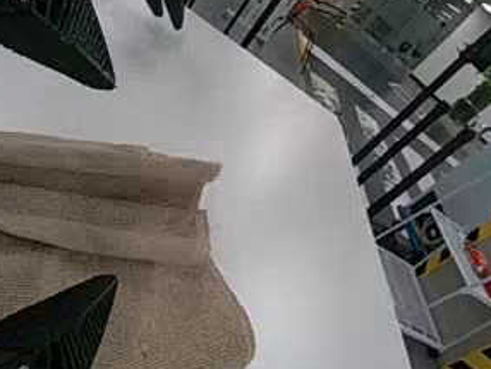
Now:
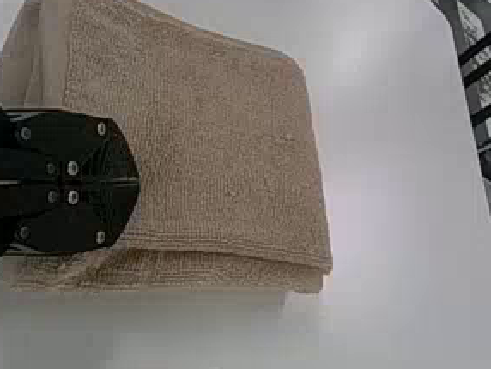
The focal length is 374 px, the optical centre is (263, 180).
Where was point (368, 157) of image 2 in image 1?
[277, 231]
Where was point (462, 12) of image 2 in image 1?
[360, 115]
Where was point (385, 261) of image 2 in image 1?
[297, 320]
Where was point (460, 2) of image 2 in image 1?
[358, 107]
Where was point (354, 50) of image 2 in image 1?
[262, 144]
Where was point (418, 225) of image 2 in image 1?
[324, 288]
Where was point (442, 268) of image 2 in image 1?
[348, 325]
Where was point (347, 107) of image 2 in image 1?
[257, 190]
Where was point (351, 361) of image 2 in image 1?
out of view
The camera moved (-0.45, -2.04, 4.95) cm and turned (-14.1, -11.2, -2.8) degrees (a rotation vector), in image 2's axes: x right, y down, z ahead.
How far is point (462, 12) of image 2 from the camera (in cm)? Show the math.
In image 1: (360, 115)
Lens distortion: small
Corrected for the turn = (360, 115) rotated by (14.1, 11.2, 2.8) degrees = (462, 12)
Disparity in x = 462 - 462 = 0 px, too small to triangulate
Depth: about 398.4 cm
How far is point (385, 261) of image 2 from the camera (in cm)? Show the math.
In image 1: (297, 320)
Lens distortion: small
Corrected for the turn = (297, 320) rotated by (14.1, 11.2, 2.8) degrees = (364, 228)
Disparity in y = 228 - 261 = -33 px
Pixels from centre = 228 - 180 = 48 px
Depth = (focal length * move down - pixels from centre * move ahead) / disparity = (374 * (-2.04) - 48 * 4.95) / (-33) = (-762.96 - 237.6) / (-33) = -1000.56 / (-33) = 30.3 cm
